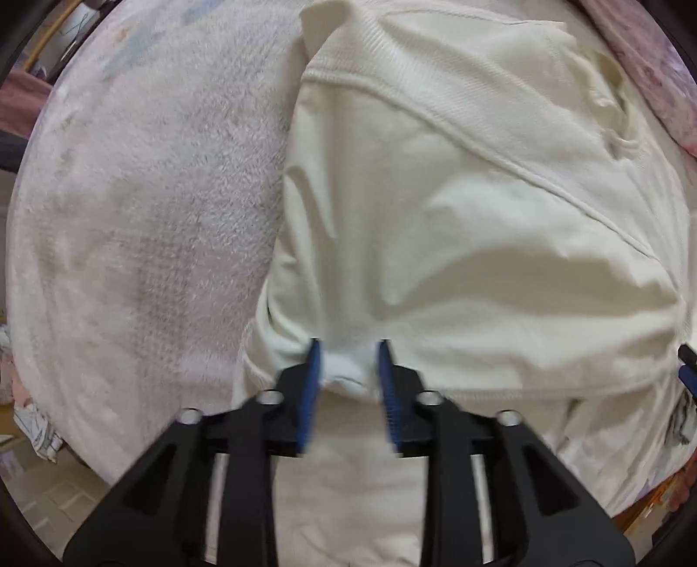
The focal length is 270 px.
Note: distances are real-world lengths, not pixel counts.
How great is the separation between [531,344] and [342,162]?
0.461ft

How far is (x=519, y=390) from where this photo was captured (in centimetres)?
12.1

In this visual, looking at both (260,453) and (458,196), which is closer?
(260,453)

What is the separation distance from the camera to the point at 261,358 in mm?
118

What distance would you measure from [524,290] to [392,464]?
0.130 meters

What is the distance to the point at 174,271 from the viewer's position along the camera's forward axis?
14.2 cm

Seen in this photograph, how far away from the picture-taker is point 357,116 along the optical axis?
110 millimetres

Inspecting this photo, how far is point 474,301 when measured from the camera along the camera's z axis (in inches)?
5.03

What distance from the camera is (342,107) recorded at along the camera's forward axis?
111 millimetres

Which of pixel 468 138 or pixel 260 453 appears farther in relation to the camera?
pixel 468 138

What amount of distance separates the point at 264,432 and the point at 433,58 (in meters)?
0.194

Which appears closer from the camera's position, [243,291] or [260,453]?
[260,453]

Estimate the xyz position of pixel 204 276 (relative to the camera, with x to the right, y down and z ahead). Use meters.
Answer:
(-0.083, -0.001, 0.141)

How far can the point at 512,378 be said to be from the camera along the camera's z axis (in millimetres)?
121

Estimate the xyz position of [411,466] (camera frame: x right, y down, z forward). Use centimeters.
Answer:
(4.1, 11.8, 13.4)

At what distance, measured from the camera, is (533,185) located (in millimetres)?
127

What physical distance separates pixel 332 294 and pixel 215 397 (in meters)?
0.104

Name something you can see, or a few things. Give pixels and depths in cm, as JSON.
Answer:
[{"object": "bed", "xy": [144, 210], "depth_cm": 14.0}]
